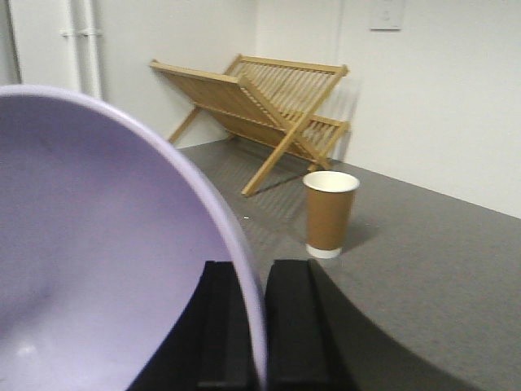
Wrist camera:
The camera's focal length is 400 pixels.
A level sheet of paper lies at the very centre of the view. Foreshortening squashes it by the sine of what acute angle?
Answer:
24 deg
